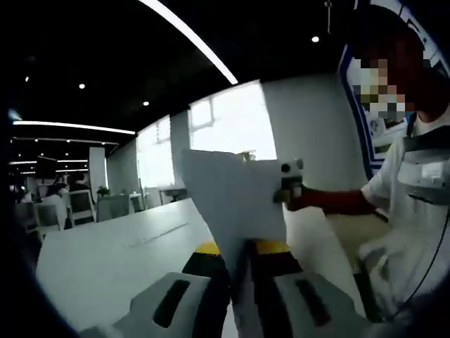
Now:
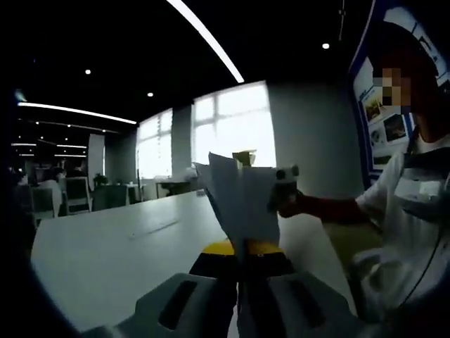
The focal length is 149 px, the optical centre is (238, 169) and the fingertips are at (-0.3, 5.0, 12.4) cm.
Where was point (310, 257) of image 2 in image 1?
[317, 252]
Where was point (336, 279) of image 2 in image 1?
[345, 274]
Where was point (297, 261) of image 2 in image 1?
[304, 258]
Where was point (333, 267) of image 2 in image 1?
[341, 262]
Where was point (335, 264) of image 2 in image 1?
[343, 258]
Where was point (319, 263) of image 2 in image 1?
[327, 258]
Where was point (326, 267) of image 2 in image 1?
[334, 262]
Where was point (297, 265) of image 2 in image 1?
[305, 262]
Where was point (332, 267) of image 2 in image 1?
[340, 262]
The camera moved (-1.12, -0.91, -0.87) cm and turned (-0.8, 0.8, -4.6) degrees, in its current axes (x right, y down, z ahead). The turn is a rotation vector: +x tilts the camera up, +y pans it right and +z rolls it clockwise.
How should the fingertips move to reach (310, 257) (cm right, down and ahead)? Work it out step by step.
Match in image 1: (317, 252)
Lens distortion: too large to triangulate
Depth ≈ 26.1 cm
Right of the camera ≈ 16.2 cm
Down from the camera ≈ 19.6 cm
Offset = (right, down, depth) − fingertips = (16.2, 19.6, 26.1) − (-0.3, 5.0, 12.4) = (16.5, 14.6, 13.7) cm
Between the fingers? no
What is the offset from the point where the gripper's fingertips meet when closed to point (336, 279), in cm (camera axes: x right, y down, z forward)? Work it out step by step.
Match in image 1: (345, 274)
Lens distortion: too large to triangulate
Depth ≈ 16.3 cm
Right of the camera ≈ 17.4 cm
Down from the camera ≈ 19.4 cm
Offset = (right, down, depth) − fingertips = (17.4, 19.4, 16.3) − (-0.3, 5.0, 12.4) = (17.7, 14.4, 3.9) cm
Between the fingers? no
